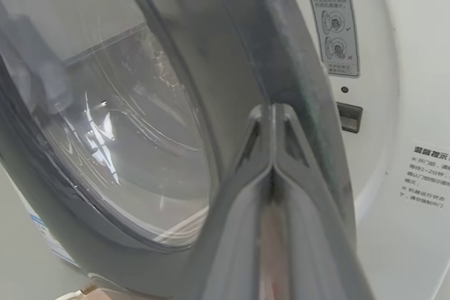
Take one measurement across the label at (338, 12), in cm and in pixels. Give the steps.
Physical size ≈ 2.5 cm
Edge pixels: (314, 18), (353, 10)
Size in the image = sqrt((353 - 314)^2 + (18 - 10)^2) = 40 px
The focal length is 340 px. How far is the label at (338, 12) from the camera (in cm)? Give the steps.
Distance = focal length * physical size / size in the image = 340 * 2.5 / 40 = 21.2 cm
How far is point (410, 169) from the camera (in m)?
0.236
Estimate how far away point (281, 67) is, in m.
0.116
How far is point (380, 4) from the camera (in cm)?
20.7
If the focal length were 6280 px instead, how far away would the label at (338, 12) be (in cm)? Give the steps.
Distance = focal length * physical size / size in the image = 6280 * 2.5 / 40 = 392.5 cm
